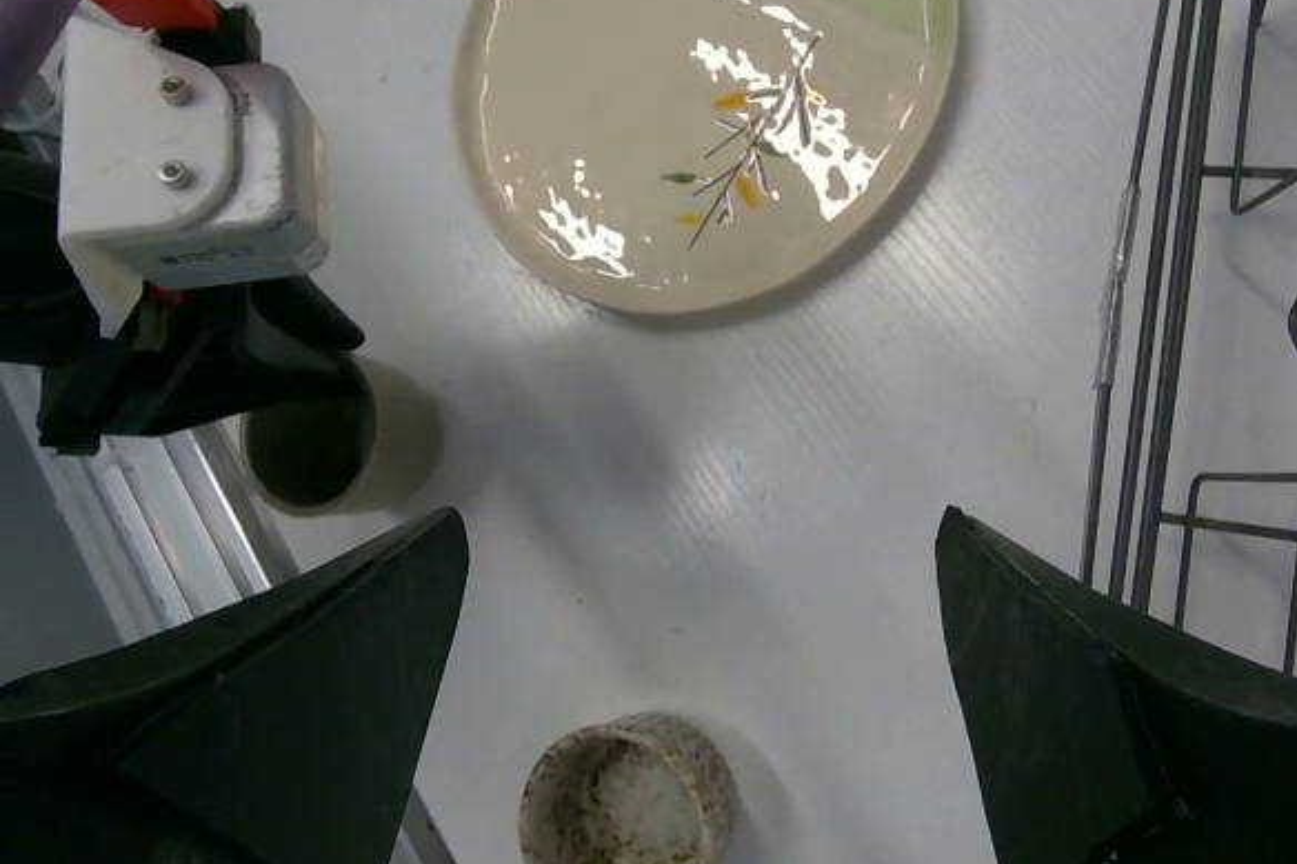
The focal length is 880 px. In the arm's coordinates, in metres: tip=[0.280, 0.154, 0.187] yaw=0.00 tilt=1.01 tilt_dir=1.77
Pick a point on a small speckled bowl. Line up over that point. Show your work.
Small speckled bowl: at (629, 800)
Spot straight below the gripper: (867, 525)
Gap right in the picture: about -0.091 m
Gap up in the picture: about -0.104 m
Picture right, in the arm's axes = (cos(yaw), sin(yaw)) = (cos(0.00), sin(0.00)) = (1.000, 0.000)
Picture up, in the arm's axes = (-sin(yaw), cos(yaw)) = (0.000, 1.000)
Move = gap right * picture right + gap up * picture up = -0.091 * (1.000, 0.000) + (-0.104) * (0.000, 1.000) = (-0.091, -0.104) m
New position = tip + move = (0.280, 0.154) + (-0.091, -0.104) = (0.189, 0.050) m
Length of the move = sqrt((-0.091)^2 + (-0.104)^2) = 0.138 m
Already lined up (within 0.02 m)? 0.138 >= 0.02, so no
